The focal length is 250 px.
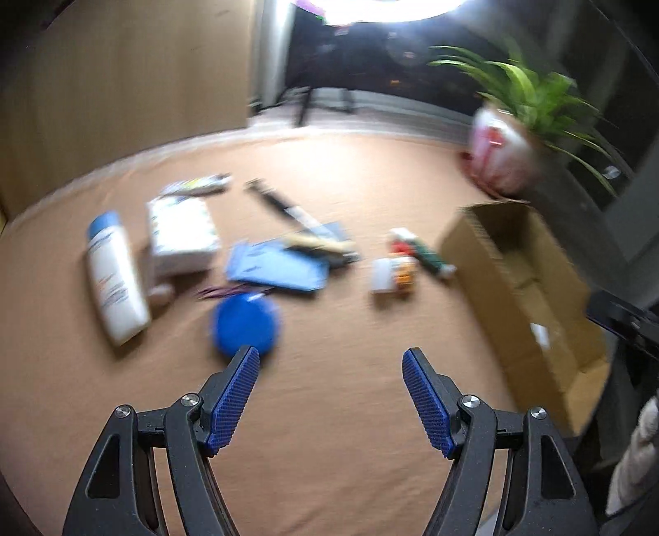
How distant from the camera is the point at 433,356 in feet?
0.667

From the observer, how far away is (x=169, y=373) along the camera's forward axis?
15.5cm

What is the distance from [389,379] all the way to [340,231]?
0.489 feet

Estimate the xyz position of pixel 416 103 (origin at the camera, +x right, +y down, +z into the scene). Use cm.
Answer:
(23.3, -48.6, 54.5)

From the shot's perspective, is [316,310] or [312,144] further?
[312,144]

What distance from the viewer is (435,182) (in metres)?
0.348

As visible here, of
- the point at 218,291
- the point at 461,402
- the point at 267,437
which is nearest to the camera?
the point at 461,402

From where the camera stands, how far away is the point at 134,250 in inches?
7.79

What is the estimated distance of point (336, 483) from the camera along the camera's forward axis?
0.139m

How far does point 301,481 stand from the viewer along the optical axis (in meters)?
0.136

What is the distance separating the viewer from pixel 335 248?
0.221m

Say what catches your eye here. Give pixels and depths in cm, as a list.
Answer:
- blue disc [245, 326]: 17.5 cm
- white bottle [113, 280]: 15.3 cm

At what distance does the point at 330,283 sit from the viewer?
0.222m

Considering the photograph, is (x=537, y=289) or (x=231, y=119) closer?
(x=537, y=289)

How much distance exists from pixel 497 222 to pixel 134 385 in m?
0.436

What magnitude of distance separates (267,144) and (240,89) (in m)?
0.112

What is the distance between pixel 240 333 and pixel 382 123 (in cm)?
48.1

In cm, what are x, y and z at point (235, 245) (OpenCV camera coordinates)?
(-9.0, -3.2, 22.3)
